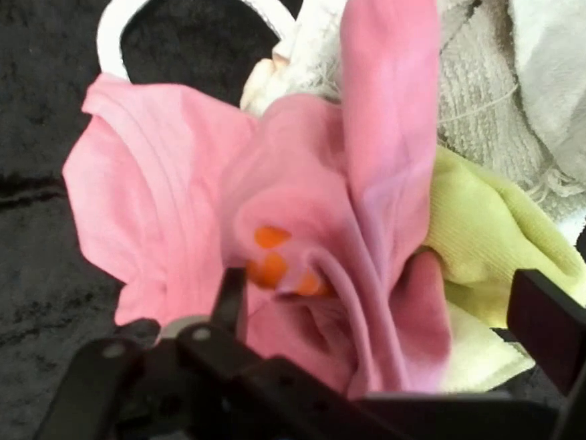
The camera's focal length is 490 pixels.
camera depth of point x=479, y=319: 22 centimeters
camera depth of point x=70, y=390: 9 centimeters
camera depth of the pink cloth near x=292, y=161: 18 centimeters
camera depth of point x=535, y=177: 25 centimeters
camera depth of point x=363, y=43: 17 centimeters
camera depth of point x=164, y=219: 26 centimeters
